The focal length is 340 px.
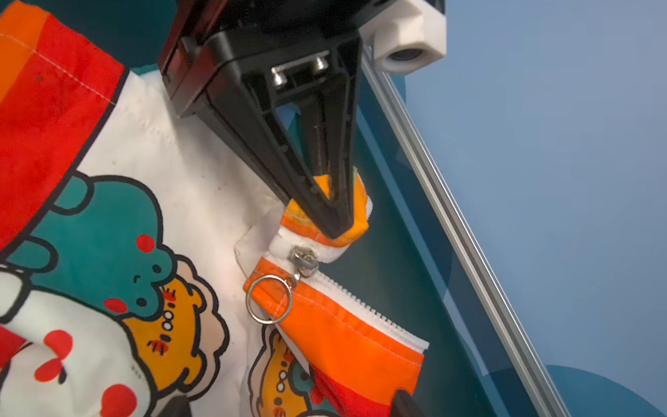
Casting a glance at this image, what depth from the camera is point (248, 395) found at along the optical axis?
180 mm

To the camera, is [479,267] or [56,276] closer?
[56,276]

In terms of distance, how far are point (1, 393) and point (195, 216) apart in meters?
0.113

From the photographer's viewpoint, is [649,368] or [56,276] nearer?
[56,276]

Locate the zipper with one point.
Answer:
(363, 306)

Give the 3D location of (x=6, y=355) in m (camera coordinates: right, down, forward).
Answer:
(-0.143, 0.060, 0.128)

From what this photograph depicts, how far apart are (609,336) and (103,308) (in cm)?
57.8

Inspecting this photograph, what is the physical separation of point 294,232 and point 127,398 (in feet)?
0.303

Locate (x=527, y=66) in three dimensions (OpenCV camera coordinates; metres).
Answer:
(0.270, -0.188, 0.536)

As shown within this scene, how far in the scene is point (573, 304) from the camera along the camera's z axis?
505mm

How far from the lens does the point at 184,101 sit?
152 mm

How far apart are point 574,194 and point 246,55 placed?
1.703ft

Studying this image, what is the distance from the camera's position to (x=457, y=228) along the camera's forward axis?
54.4 cm

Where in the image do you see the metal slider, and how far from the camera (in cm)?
[303, 257], 16.6 cm

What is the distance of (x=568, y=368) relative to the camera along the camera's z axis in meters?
0.507

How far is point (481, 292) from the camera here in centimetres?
51.9

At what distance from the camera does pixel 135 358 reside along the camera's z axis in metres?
0.123

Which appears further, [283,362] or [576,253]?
[576,253]

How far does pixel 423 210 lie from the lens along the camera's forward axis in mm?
612
